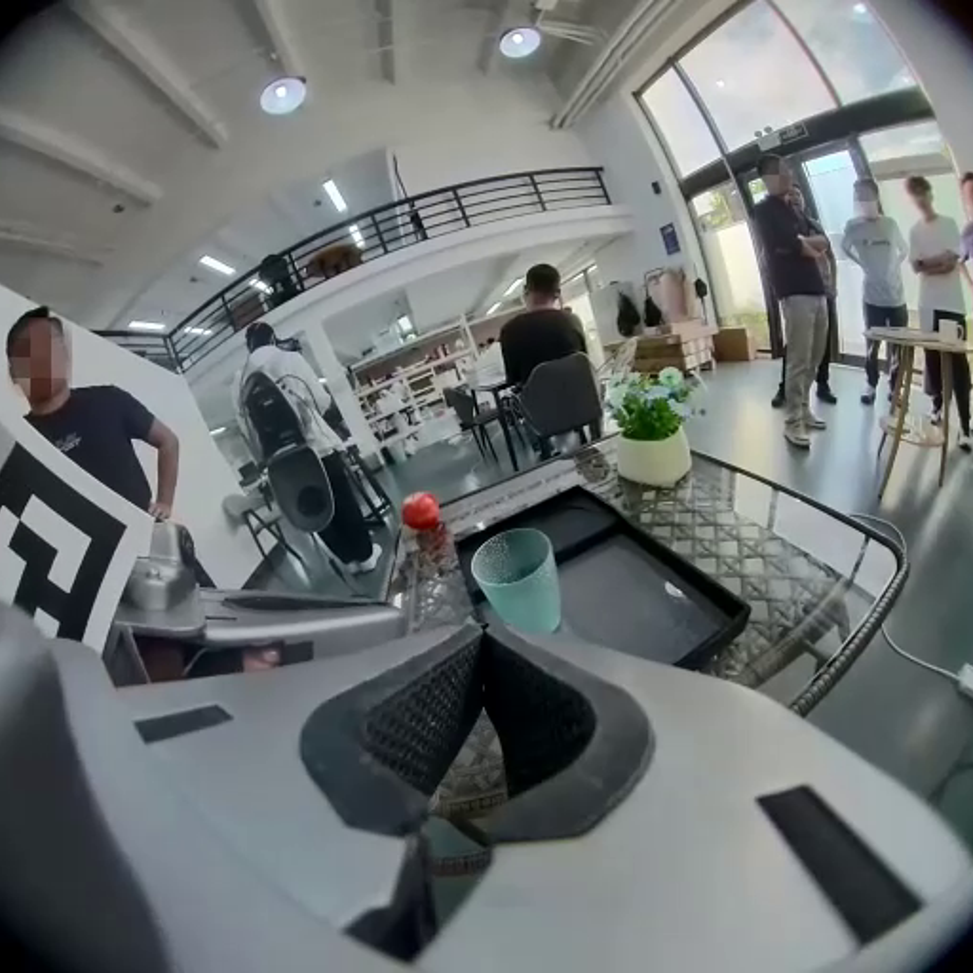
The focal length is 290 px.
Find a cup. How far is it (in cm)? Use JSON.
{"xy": [512, 565], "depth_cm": 29.0}
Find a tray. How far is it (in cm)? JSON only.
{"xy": [629, 595], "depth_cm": 27.3}
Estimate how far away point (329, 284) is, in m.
3.07
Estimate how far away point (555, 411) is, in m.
1.47
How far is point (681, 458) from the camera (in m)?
0.41
